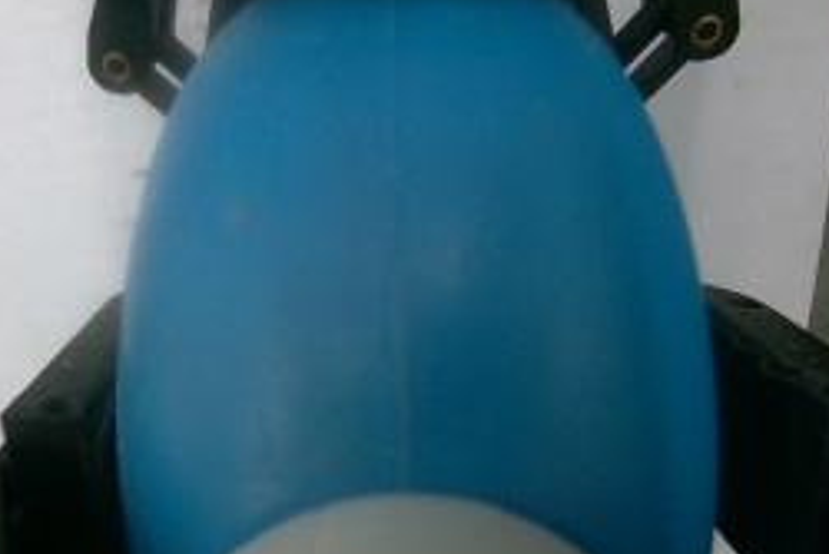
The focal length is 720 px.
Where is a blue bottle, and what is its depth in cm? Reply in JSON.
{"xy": [416, 293], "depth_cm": 5.8}
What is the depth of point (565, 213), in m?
0.060
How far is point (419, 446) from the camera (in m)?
0.057
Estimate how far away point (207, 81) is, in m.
0.069
